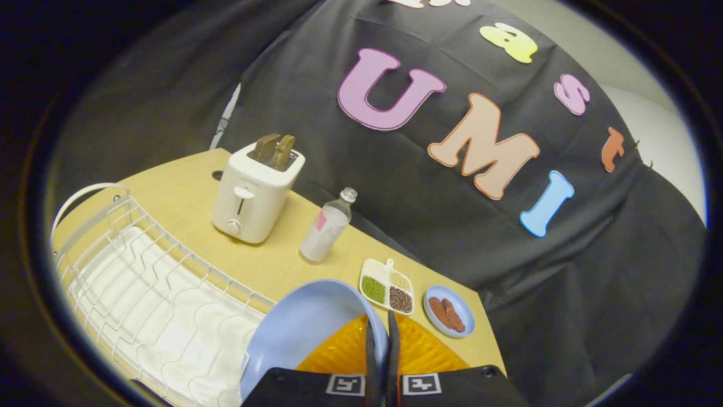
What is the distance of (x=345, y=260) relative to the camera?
0.540m

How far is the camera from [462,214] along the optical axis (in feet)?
2.461

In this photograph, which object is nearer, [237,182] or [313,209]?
[237,182]

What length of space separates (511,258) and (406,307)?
1.823 feet

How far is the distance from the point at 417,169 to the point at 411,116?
209 mm

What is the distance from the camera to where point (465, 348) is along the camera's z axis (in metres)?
0.405

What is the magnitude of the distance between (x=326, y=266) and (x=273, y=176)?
0.849 feet

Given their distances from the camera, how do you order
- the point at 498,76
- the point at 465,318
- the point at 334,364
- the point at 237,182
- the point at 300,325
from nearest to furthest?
the point at 334,364, the point at 300,325, the point at 237,182, the point at 465,318, the point at 498,76

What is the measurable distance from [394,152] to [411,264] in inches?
16.57

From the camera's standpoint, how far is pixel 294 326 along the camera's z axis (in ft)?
0.639

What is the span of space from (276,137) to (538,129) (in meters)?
0.863

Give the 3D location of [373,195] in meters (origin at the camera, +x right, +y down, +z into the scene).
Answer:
(0.042, -0.032, 0.793)

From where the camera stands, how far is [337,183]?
2.641ft

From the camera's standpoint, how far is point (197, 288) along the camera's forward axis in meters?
0.267

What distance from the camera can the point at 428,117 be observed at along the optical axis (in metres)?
0.675

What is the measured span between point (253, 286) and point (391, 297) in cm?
30.3

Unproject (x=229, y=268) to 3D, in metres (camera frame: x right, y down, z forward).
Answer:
(-0.254, 0.132, 0.356)

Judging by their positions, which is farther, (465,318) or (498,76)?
(498,76)

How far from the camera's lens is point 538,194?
66.8 centimetres

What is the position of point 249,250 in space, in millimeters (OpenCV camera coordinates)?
(-239, 106, 423)

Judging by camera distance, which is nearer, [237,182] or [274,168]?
[237,182]

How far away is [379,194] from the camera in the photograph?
0.788 m

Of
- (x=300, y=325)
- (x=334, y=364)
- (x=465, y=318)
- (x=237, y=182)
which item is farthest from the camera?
(x=465, y=318)
